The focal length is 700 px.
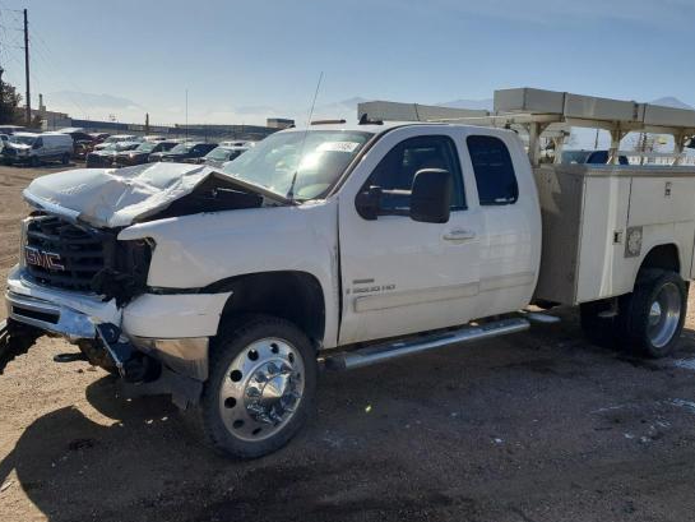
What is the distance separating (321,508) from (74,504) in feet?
4.36

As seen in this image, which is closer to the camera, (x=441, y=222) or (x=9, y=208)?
(x=441, y=222)

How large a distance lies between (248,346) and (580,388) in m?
3.18

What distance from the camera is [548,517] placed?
3733 mm

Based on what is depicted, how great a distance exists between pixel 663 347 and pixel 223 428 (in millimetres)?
4749

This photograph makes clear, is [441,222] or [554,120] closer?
[441,222]

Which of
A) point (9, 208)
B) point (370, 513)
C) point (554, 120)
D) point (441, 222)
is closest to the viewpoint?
point (370, 513)

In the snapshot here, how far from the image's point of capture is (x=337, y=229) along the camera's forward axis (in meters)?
4.41

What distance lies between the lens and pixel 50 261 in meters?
4.19

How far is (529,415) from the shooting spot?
17.1 ft

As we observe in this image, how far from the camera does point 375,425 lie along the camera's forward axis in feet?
16.2

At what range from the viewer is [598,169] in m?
5.79

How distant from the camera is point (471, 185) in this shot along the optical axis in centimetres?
524

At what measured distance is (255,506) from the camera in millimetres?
3773

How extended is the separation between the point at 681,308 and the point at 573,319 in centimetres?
145

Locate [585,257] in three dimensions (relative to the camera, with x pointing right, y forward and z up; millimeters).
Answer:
(1997, 5879, 32)

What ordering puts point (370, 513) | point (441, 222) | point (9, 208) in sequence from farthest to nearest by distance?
point (9, 208) → point (441, 222) → point (370, 513)

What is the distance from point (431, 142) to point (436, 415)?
6.57 feet

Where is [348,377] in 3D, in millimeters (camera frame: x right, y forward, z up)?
(11, 5965, -990)

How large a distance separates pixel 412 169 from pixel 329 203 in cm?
87

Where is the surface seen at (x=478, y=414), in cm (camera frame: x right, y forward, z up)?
(98, 522, -114)

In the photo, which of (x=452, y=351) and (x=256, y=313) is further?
(x=452, y=351)

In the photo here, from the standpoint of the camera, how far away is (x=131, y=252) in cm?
390
